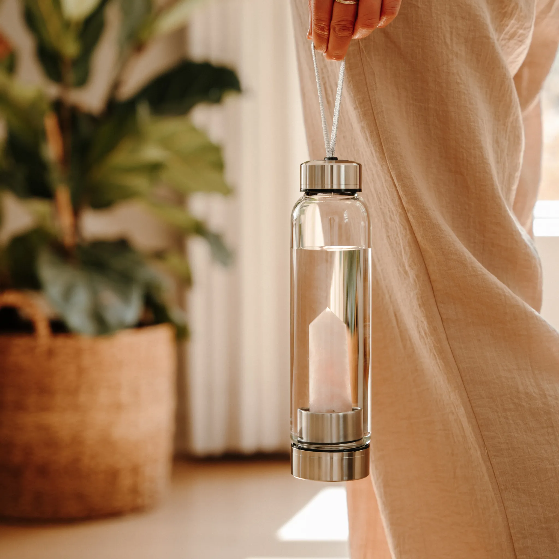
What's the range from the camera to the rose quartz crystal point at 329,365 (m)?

It's roughly 0.84 m from the lens.

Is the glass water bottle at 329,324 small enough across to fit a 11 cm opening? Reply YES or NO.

YES

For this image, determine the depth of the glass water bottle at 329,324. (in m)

The depth is 0.83 m.

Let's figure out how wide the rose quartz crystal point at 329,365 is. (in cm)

Roughly 3 cm.

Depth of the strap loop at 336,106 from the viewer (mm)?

Roughly 840 mm.

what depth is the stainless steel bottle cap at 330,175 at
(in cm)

About 82 cm from the camera.

